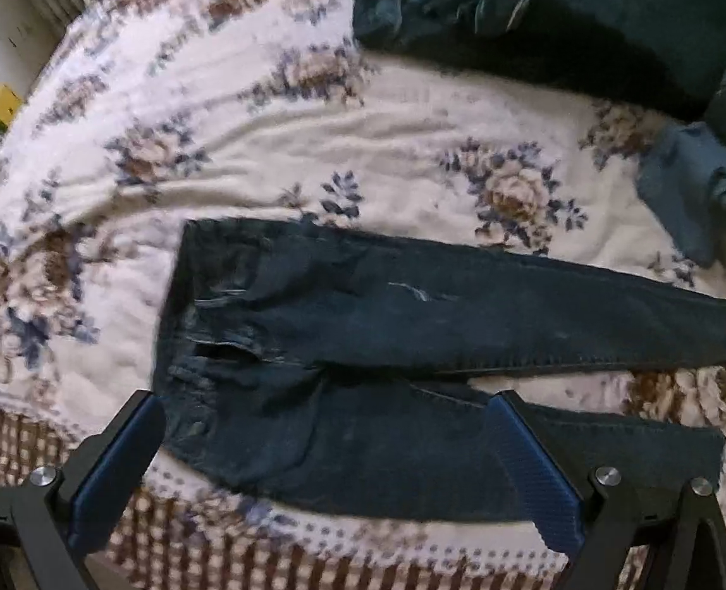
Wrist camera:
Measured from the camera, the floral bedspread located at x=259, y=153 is 0.555 m away.
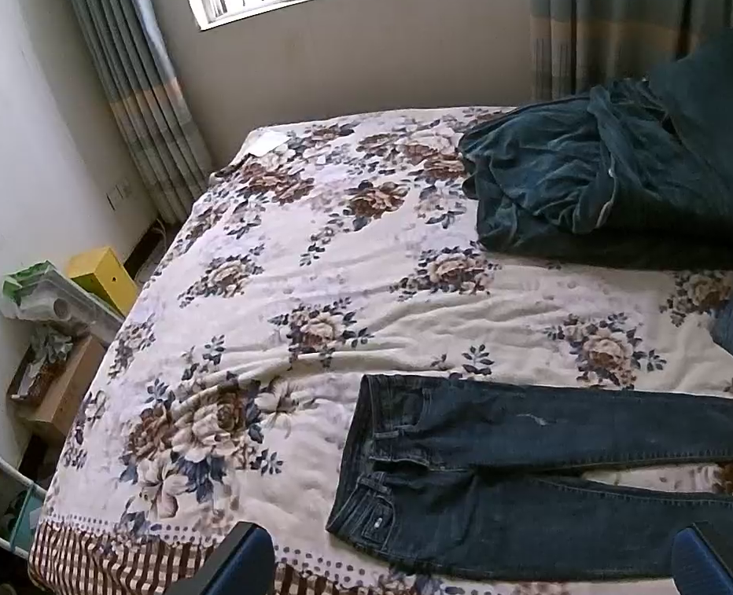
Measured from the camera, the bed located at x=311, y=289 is 1.146 m away.
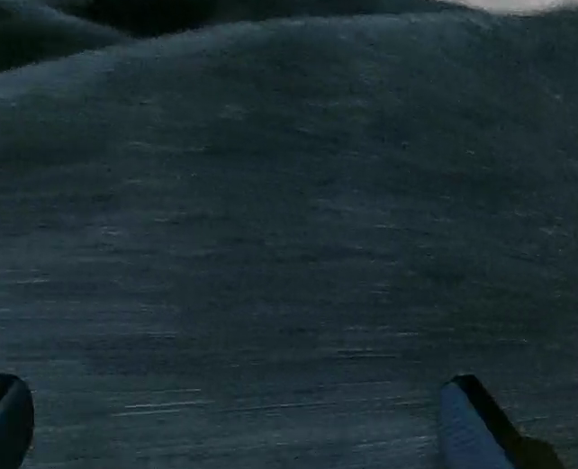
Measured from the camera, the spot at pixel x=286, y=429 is 0.134 m away.
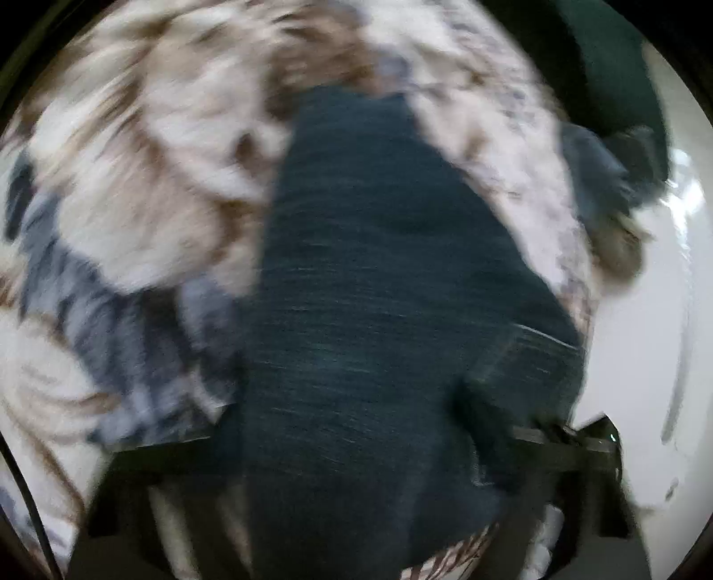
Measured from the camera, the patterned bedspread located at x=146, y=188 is 0.077 m away.
